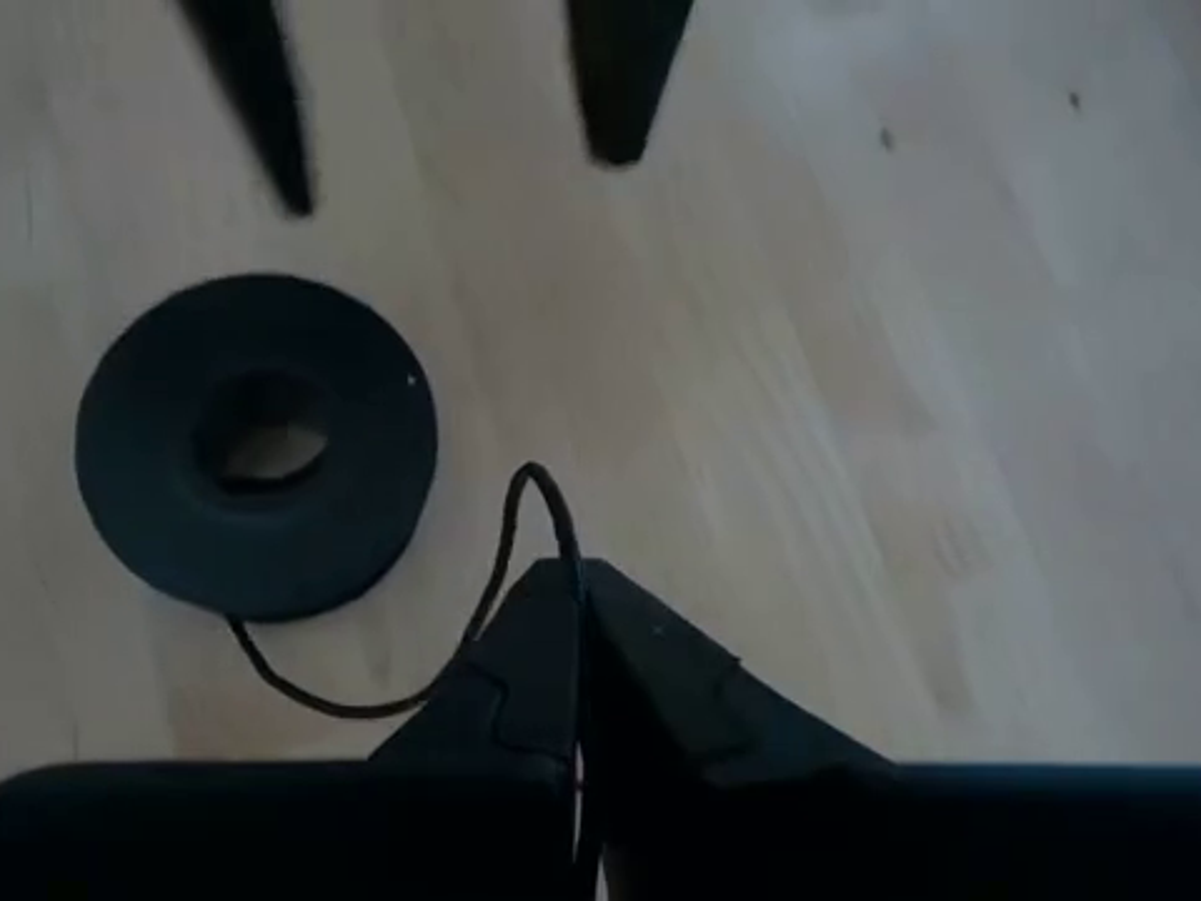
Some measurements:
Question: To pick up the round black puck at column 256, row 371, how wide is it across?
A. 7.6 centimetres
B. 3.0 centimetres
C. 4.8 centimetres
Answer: A

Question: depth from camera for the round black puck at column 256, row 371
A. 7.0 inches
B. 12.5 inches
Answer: A

